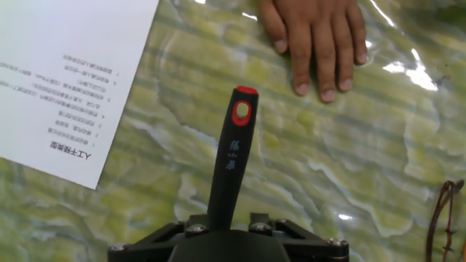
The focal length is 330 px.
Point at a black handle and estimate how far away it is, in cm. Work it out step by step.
Pixel: (235, 142)
Edges: (216, 156), (246, 162)
Span in the image = sqrt((246 - 216)**2 + (162 - 156)**2) = 31 px
Physical span ~ 2.4 cm
Distance from the camera = focal length * physical span / span in the image = 330 * 2.4 / 31 = 25.5 cm
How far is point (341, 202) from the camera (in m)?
0.39
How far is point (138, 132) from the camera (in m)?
0.39
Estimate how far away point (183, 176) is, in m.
0.39
